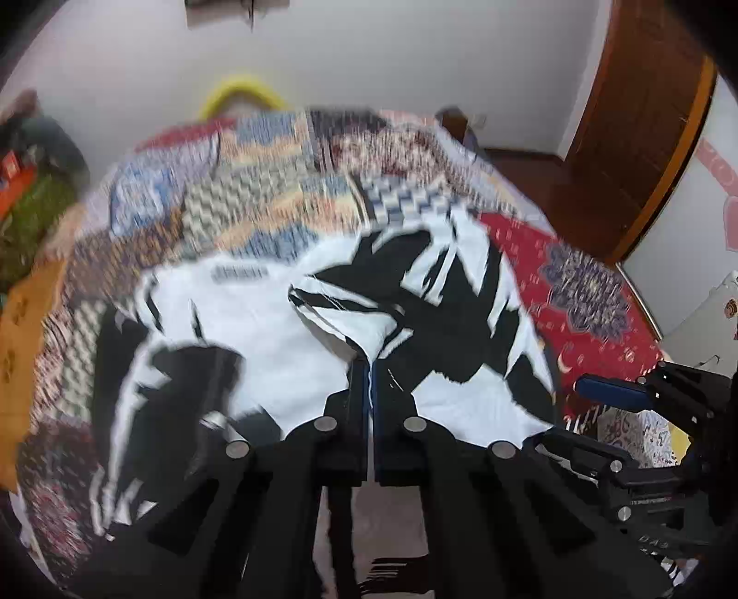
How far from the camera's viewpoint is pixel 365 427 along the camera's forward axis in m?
0.08

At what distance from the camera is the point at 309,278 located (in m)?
0.17

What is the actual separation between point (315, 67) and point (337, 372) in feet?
4.24

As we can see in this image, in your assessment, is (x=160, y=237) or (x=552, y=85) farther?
(x=552, y=85)

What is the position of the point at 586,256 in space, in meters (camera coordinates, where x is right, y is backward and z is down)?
(0.217, -0.222, -0.040)

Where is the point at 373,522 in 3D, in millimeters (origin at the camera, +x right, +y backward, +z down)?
(2, -105, 109)

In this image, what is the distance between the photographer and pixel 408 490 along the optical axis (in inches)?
4.64

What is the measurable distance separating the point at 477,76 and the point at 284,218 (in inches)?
60.01

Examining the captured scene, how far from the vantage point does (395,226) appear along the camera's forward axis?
199 mm

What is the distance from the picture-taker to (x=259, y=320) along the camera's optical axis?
164 millimetres

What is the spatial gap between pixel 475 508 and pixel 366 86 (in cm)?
143.1

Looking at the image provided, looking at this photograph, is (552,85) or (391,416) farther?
(552,85)

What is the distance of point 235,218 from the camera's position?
0.31 meters

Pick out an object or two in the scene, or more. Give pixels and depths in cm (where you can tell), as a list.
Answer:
- patchwork bedspread [257, 193]: 33.9 cm
- wooden door [645, 138]
- black-and-white patterned garment [257, 322]: 16.4 cm

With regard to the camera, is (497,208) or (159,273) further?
(497,208)

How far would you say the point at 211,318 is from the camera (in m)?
0.17

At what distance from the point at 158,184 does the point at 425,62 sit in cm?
129.6

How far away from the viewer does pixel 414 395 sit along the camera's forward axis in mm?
138
